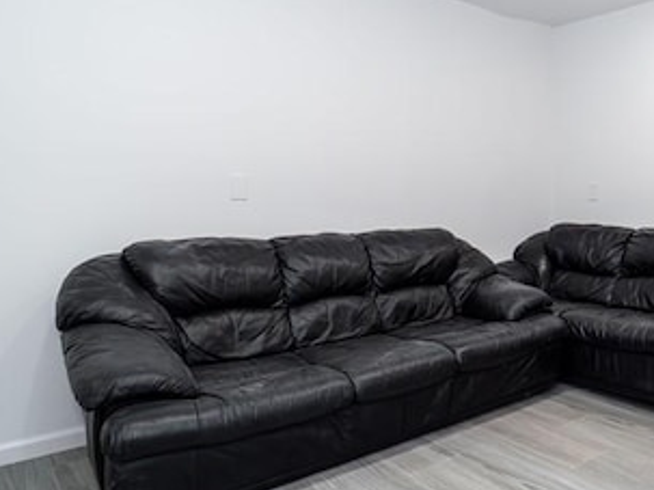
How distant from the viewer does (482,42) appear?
4198 mm

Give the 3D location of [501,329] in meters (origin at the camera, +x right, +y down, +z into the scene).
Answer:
(0.97, 0.46, 3.03)

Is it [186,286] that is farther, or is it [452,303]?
[452,303]

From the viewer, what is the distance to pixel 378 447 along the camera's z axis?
267 centimetres

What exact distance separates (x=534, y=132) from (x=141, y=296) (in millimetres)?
3253

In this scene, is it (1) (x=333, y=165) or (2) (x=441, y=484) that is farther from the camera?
(1) (x=333, y=165)

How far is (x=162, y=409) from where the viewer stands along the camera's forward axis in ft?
7.41

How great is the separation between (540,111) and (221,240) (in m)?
2.91

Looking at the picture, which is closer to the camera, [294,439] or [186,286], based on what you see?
[294,439]

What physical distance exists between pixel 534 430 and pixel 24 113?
2.79 meters

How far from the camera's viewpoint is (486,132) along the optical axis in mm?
4295

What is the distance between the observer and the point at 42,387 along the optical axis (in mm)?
3028

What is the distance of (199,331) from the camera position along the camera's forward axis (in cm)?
296

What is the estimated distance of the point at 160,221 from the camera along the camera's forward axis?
3228 millimetres

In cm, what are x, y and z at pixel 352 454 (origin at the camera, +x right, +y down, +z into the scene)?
(15, 91, 261)

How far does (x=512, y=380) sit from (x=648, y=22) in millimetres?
2760

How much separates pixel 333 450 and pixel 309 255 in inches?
43.0

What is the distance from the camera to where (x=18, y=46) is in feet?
9.45

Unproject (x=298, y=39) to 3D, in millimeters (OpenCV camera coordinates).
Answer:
(-133, -1233, 3499)

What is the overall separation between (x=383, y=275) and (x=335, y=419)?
1087mm

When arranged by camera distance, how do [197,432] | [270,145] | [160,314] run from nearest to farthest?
[197,432]
[160,314]
[270,145]

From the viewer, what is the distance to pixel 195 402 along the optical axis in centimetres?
232

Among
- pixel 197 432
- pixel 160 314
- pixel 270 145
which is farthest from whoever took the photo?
pixel 270 145
